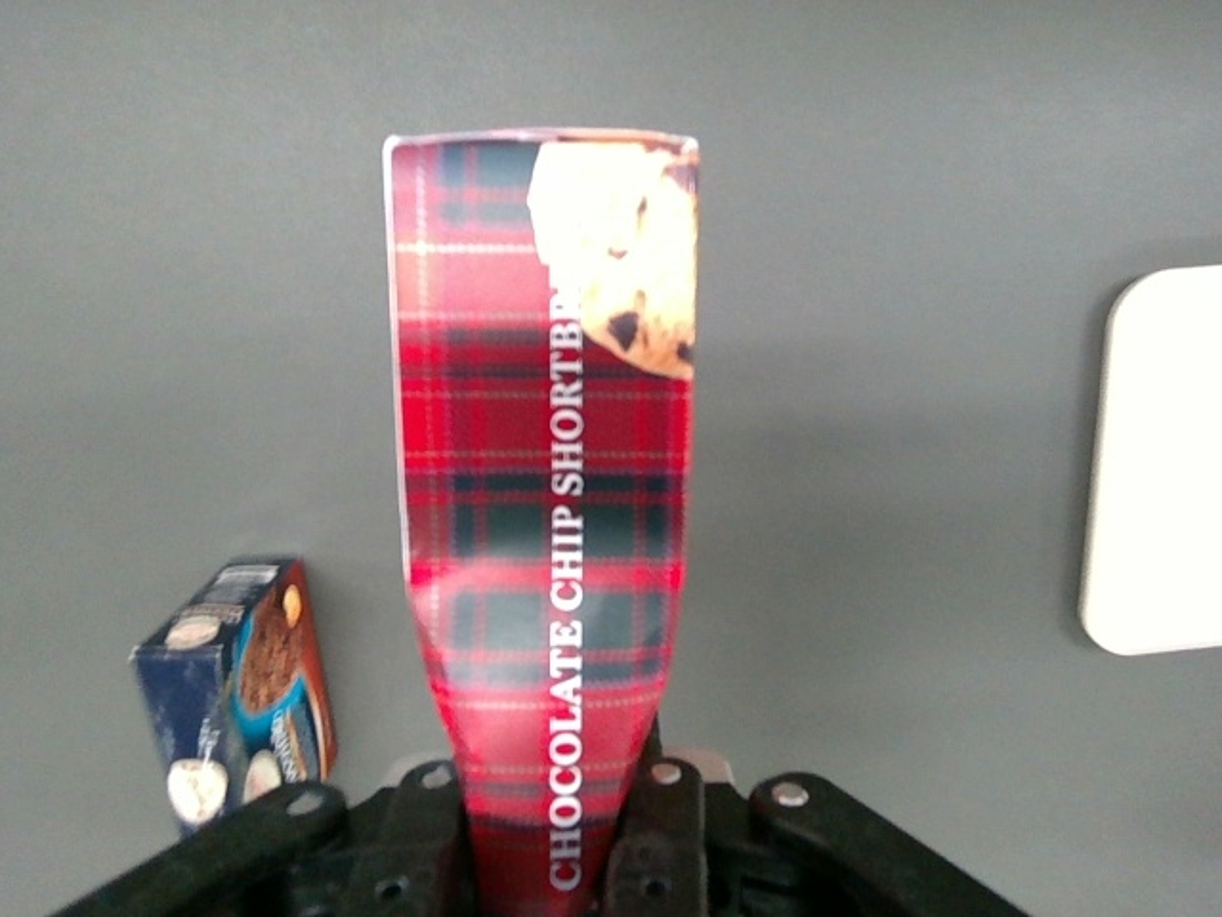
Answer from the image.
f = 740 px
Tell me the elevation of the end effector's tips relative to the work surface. I'd estimate 0.312 metres.
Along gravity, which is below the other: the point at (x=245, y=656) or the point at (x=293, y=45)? It's the point at (x=293, y=45).
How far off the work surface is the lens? The camera is at 0.457 metres.
